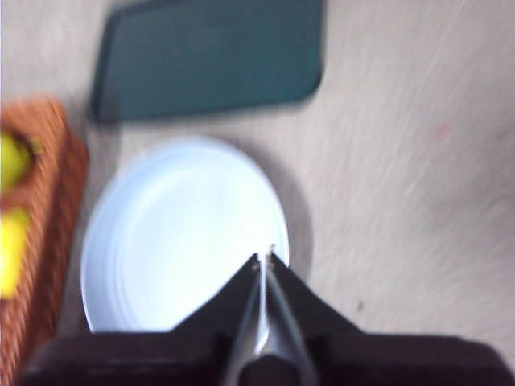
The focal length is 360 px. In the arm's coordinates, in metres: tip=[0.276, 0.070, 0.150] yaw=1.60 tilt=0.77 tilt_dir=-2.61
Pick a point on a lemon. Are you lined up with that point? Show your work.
Lemon: pixel (12, 250)
Where the gripper would land if it went straight down: (353, 290)
Error right in the picture: about -0.311 m
Error up in the picture: about 0.035 m
Picture right, in the arm's axes = (cos(yaw), sin(yaw)) = (cos(1.60), sin(1.60)) = (-0.029, 1.000)
Picture up, in the arm's axes = (-sin(yaw), cos(yaw)) = (-1.000, -0.029)
Move = error right * picture right + error up * picture up = -0.311 * (-0.029, 1.000) + 0.035 * (-1.000, -0.029) = (-0.026, -0.312) m
New position = tip + move = (0.276, 0.070) + (-0.026, -0.312) = (0.250, -0.242) m
Distance to move = sqrt((-0.026)^2 + (-0.312)^2) = 0.313 m
Lined up (within 0.02 m)? 0.313 >= 0.02, so no
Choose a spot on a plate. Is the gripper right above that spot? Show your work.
Plate: pixel (181, 229)
Where the gripper would land if it went straight down: (353, 290)
Error right in the picture: about -0.148 m
Error up in the picture: about 0.051 m
Picture right, in the arm's axes = (cos(yaw), sin(yaw)) = (cos(1.60), sin(1.60)) = (-0.029, 1.000)
Picture up, in the arm's axes = (-sin(yaw), cos(yaw)) = (-1.000, -0.029)
Move = error right * picture right + error up * picture up = -0.148 * (-0.029, 1.000) + 0.051 * (-1.000, -0.029) = (-0.047, -0.149) m
New position = tip + move = (0.276, 0.070) + (-0.047, -0.149) = (0.229, -0.079) m
Distance to move = sqrt((-0.047)^2 + (-0.149)^2) = 0.156 m
Lined up (within 0.02 m)? 0.156 >= 0.02, so no
